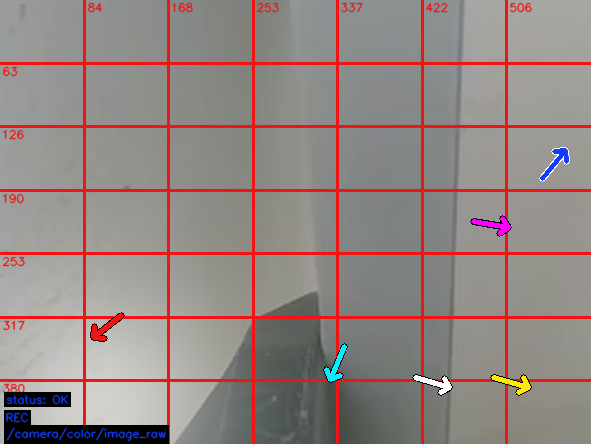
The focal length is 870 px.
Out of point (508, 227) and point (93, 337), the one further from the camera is point (93, 337).
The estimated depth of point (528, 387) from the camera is 2.7 inches.
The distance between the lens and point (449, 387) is 2.7 inches.
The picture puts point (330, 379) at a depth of 3.0 inches.
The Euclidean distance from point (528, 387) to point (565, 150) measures 0.8 inches.
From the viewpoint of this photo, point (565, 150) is 2.4 inches away.
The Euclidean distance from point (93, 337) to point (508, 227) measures 2.8 inches.
